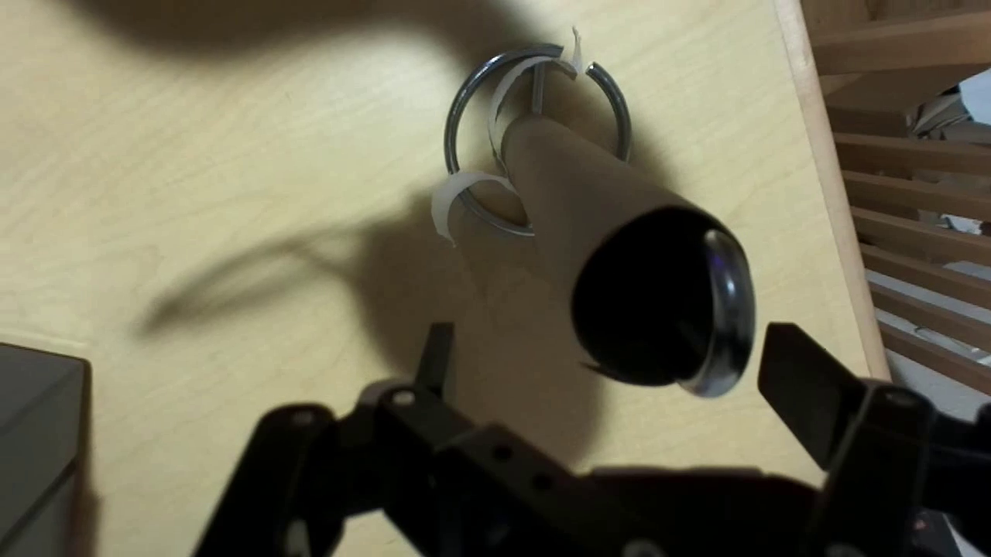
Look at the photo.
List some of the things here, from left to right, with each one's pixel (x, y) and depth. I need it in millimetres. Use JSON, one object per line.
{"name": "gray box", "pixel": [41, 393], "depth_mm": 392}
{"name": "cardboard paper roll tube", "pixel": [564, 269], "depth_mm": 146}

